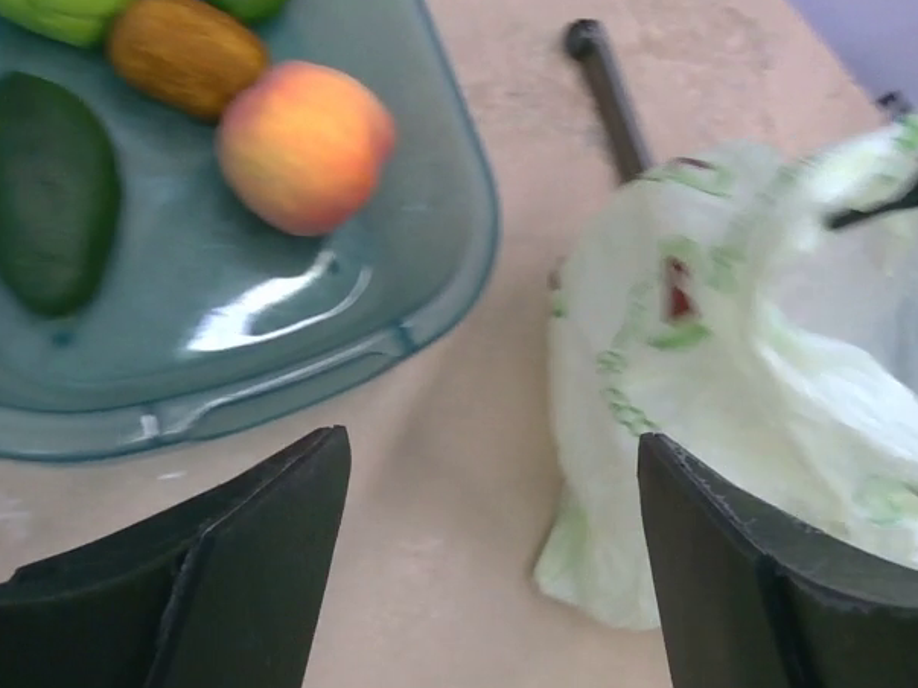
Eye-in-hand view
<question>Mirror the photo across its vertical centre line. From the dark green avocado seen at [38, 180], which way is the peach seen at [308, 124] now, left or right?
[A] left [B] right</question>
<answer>[A]</answer>
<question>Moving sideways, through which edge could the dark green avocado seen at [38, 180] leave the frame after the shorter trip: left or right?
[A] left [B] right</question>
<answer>[A]</answer>
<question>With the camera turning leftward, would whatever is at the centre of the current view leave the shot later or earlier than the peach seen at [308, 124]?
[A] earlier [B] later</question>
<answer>[A]</answer>
